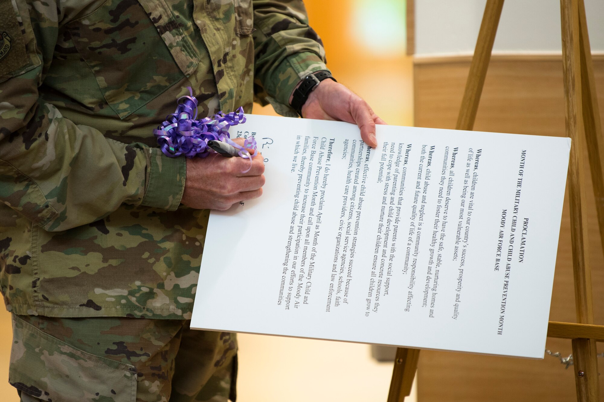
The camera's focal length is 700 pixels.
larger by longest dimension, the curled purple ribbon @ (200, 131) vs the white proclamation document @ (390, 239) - The white proclamation document.
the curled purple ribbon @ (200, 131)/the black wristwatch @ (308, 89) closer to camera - The curled purple ribbon.
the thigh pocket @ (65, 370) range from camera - 0.917 m.
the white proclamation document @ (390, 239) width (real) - 0.275 m.
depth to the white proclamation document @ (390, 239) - 0.881 m.
